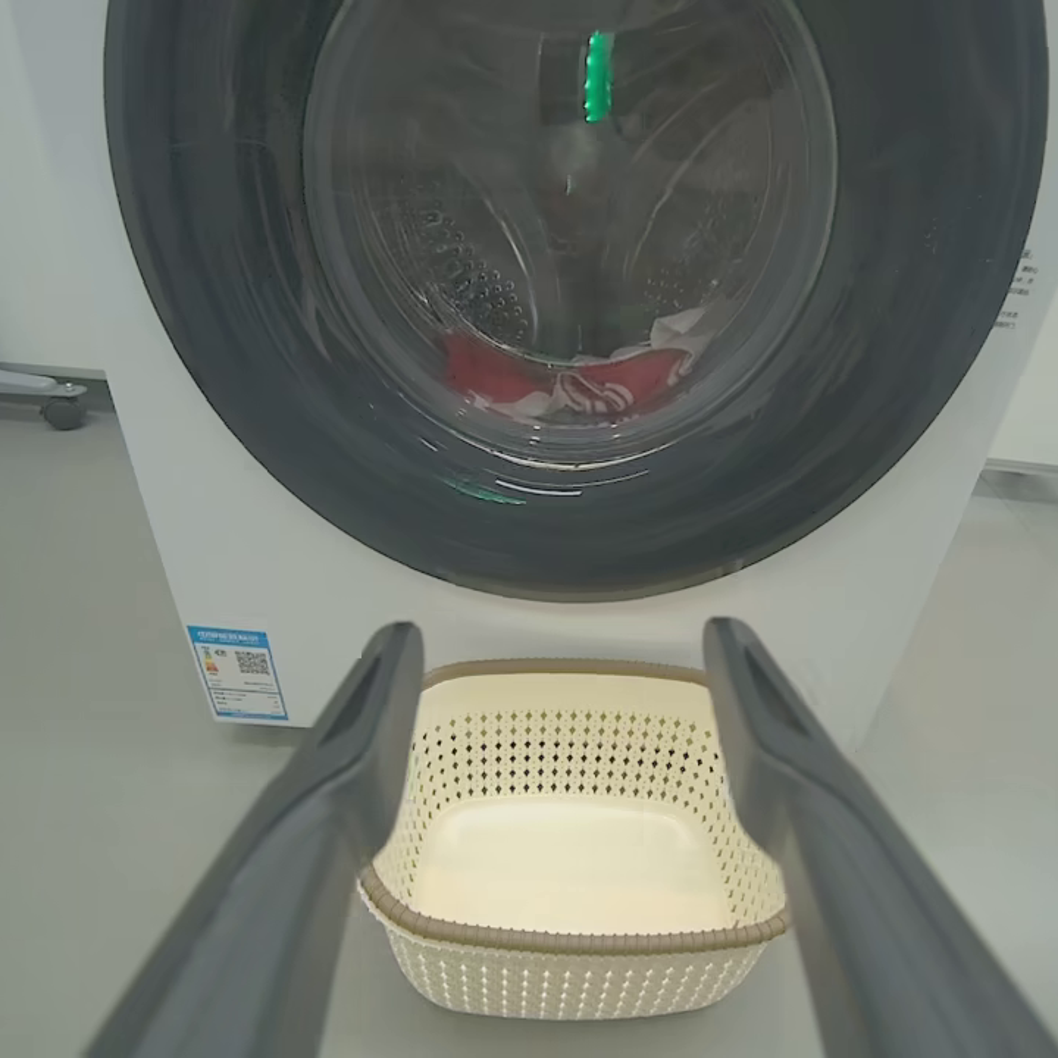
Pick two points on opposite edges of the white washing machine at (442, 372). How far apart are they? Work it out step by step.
Physical size ≈ 53.8 cm
Endpoints: (106, 372), (1019, 372)
Size in pixels = 1019 − 106 = 913 px
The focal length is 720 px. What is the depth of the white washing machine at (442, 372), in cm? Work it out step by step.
Depth = focal length × physical size / size in pixels = 720 × 53.8 / 913 = 42.4 cm
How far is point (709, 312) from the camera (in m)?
0.457
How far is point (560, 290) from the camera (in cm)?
46.0
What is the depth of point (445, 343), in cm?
45.9
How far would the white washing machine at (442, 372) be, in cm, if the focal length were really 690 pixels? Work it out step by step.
Depth = focal length × physical size / size in pixels = 690 × 53.8 / 913 = 40.7 cm
